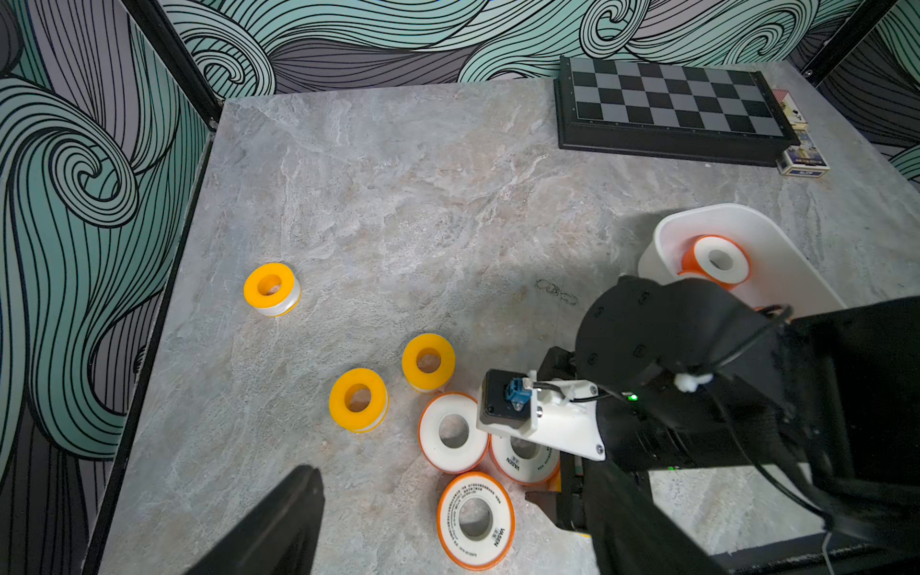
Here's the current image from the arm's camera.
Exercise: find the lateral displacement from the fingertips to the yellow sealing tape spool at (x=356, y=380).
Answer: That's 10.5 cm left.
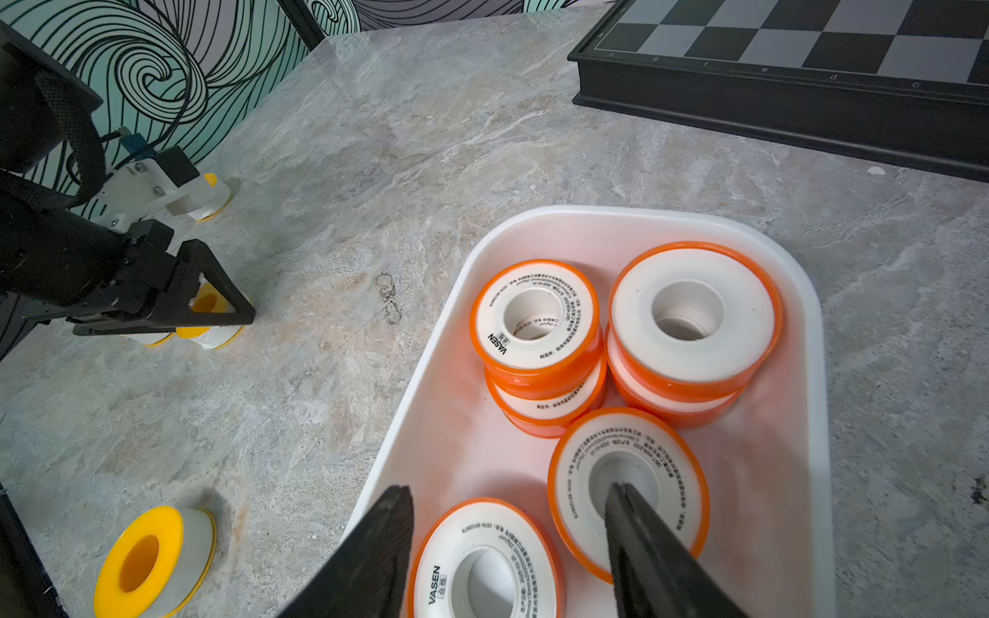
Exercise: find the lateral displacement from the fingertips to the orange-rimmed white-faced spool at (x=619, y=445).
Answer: That's 5.5 cm right.
